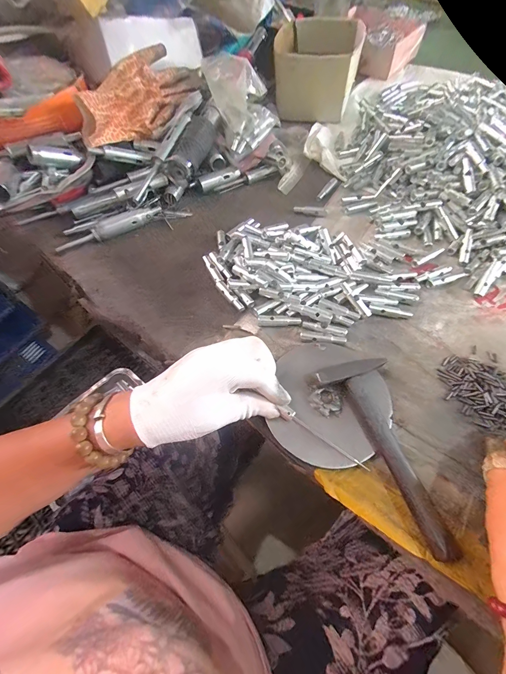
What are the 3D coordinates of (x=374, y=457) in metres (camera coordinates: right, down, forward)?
(0.114, 0.114, 0.281)

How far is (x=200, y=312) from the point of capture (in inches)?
14.43

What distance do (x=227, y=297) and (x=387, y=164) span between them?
1.138 ft

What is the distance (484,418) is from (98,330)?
0.75m

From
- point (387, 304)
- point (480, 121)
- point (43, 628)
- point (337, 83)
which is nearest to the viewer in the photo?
point (43, 628)

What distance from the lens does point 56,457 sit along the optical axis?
260 millimetres

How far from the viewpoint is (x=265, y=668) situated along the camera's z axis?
0.31m

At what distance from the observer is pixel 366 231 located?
437 mm

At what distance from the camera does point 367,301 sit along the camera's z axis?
0.36 metres

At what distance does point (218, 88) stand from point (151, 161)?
164mm

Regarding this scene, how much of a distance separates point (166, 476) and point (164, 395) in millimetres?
197

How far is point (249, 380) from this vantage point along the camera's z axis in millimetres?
262

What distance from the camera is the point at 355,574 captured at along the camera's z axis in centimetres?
33.1

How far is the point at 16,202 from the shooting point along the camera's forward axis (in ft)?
1.35

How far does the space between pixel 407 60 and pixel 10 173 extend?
0.82 metres

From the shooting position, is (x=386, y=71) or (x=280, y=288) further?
(x=386, y=71)

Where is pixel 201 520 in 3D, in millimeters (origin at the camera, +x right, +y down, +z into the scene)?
(-71, 254, 411)

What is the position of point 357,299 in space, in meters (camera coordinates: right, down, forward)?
(0.126, -0.045, 0.361)

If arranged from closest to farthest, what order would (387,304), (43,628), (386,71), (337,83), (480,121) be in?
(43,628)
(387,304)
(480,121)
(337,83)
(386,71)

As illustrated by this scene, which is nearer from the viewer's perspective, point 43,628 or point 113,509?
point 43,628

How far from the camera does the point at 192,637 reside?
0.819 feet

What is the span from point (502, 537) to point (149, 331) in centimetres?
36.5

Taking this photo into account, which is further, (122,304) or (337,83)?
(337,83)
